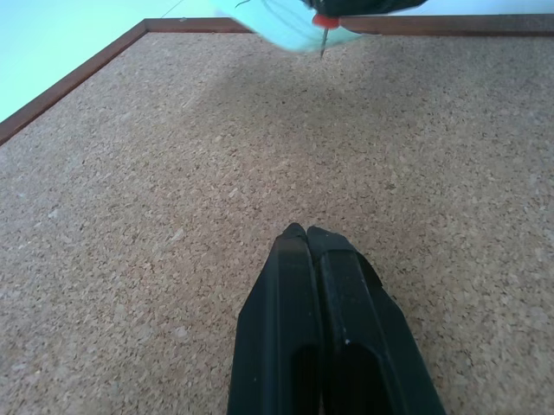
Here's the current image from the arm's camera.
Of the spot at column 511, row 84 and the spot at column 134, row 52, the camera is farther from the spot at column 134, row 52.
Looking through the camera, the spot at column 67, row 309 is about 10.8 centimeters away.
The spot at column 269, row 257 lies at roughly 8.2 centimeters from the camera.
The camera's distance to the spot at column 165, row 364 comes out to 9.2 centimeters.
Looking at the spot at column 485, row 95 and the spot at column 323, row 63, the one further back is the spot at column 323, row 63.
